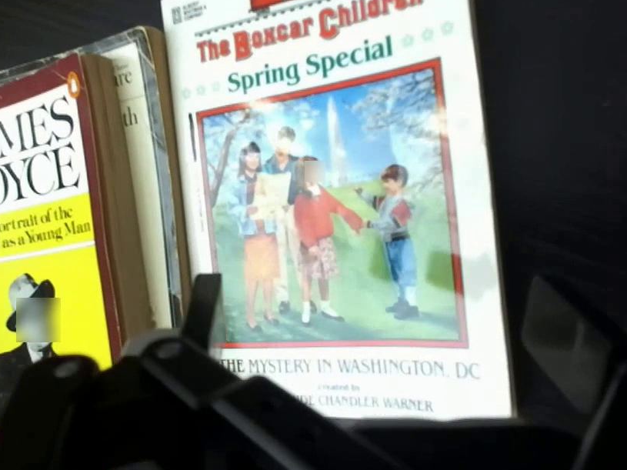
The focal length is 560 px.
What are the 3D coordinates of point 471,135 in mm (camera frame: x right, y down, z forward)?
(59, -38, 221)

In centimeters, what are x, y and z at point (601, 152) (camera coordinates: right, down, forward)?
(10.2, -2.9, 21.1)

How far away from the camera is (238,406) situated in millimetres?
90

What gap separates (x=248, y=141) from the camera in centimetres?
24.9

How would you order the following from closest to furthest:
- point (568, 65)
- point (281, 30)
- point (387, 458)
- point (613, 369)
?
point (387, 458), point (613, 369), point (568, 65), point (281, 30)

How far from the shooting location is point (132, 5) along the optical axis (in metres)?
0.268

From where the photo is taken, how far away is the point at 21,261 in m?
0.258

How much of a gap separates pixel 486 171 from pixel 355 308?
75 mm

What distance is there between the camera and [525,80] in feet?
0.713

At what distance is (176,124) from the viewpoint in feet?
0.846

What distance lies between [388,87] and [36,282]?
181mm

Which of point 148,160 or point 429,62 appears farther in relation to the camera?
point 148,160

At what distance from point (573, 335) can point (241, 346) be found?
0.498 feet

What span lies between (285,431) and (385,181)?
15.9 cm

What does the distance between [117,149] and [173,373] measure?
170mm

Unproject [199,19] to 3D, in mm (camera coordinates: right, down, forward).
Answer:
(-52, -98, 253)

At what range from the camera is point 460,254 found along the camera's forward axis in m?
0.224

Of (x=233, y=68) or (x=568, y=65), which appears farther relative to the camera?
(x=233, y=68)

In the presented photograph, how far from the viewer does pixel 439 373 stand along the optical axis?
23.0cm

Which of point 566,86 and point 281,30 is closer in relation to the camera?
point 566,86

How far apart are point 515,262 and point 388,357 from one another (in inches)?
2.44

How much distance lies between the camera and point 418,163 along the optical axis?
0.747 ft

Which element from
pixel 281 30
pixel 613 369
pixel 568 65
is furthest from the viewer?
pixel 281 30
